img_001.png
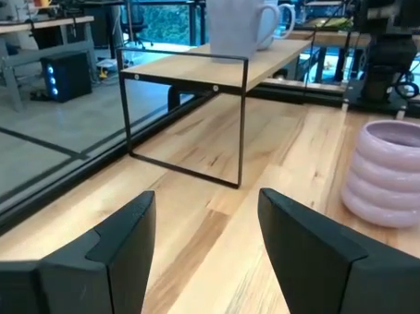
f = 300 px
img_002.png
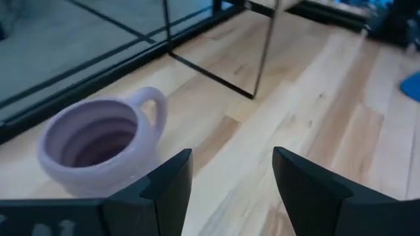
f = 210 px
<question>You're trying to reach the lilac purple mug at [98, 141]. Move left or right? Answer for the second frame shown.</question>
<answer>left</answer>
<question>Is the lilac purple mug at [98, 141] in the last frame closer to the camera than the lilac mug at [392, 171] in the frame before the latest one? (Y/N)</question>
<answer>Y</answer>
